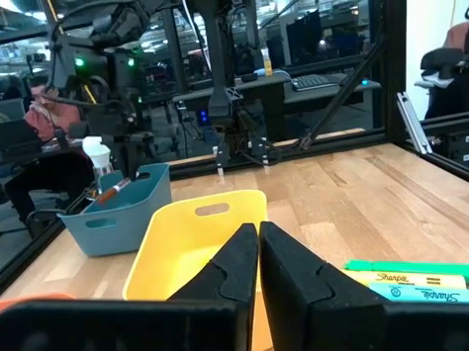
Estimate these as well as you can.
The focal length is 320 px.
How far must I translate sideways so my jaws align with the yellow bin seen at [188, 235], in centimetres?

Left 6.8 centimetres

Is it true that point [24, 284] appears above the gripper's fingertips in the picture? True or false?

False

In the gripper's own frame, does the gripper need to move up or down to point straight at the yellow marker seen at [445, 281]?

Down

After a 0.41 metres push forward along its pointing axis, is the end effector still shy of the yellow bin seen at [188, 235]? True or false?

False

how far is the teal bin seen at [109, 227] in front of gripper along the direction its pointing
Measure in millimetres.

314 millimetres

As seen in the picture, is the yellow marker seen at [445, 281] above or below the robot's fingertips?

Below

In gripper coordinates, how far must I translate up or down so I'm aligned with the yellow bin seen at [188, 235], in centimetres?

Down 16.6 centimetres

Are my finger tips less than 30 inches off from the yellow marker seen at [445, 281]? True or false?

True

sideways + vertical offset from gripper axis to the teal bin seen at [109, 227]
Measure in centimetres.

Left 18.5 centimetres and down 16.6 centimetres

